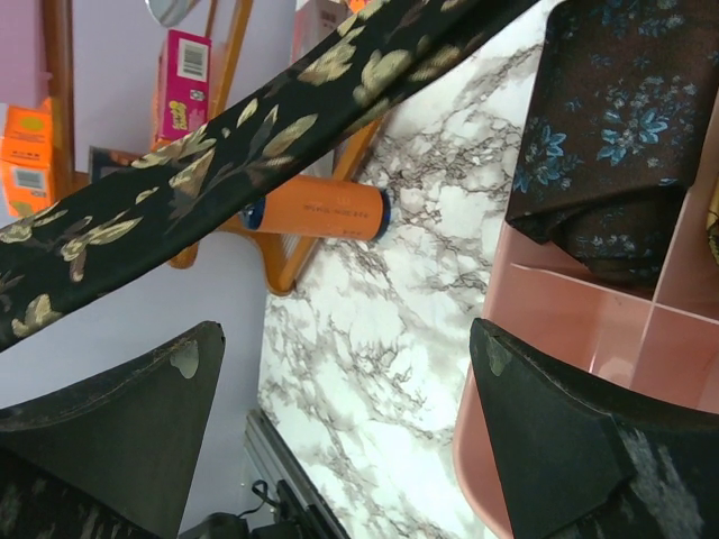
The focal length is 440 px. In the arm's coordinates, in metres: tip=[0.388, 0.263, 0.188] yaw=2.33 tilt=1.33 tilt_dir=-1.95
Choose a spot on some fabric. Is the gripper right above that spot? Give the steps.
Fabric: pixel (627, 83)
Spot straight below the gripper: (622, 339)
Gap right in the image ≈ 0.064 m
Gap up in the image ≈ 0.082 m
Image right, in the arm's axes = (cos(yaw), sin(yaw)) = (cos(2.33), sin(2.33)) = (-0.688, 0.725)
Image up, in the arm's axes = (-sin(yaw), cos(yaw)) = (-0.725, -0.688)
Move = gap right × image right + gap up × image up = 0.064 × (-0.688, 0.725) + 0.082 × (-0.725, -0.688) = (-0.103, -0.010) m
Goal = tip + move = (0.388, 0.263) + (-0.103, -0.010) = (0.285, 0.253) m
Length of the move = √((-0.103)² + (-0.010)²) = 0.103 m
Lined up (within 0.02 m)? 0.103 ≥ 0.02, so no
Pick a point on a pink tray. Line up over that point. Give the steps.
Pink tray: pixel (653, 345)
Spot straight below the gripper: (622, 339)
Gap right in the image ≈ 0.043 m
Gap up in the image ≈ -0.005 m
Image right, in the arm's axes = (cos(yaw), sin(yaw)) = (cos(2.33), sin(2.33)) = (-0.688, 0.725)
Image up, in the arm's axes = (-sin(yaw), cos(yaw)) = (-0.725, -0.688)
Move = gap right × image right + gap up × image up = 0.043 × (-0.688, 0.725) + (-0.005) × (-0.725, -0.688) = (-0.026, 0.035) m
Goal = tip + move = (0.388, 0.263) + (-0.026, 0.035) = (0.362, 0.298) m
Length of the move = √((-0.026)² + 0.035²) = 0.044 m
Lined up already (within 0.02 m)? 0.044 ≥ 0.02, so no
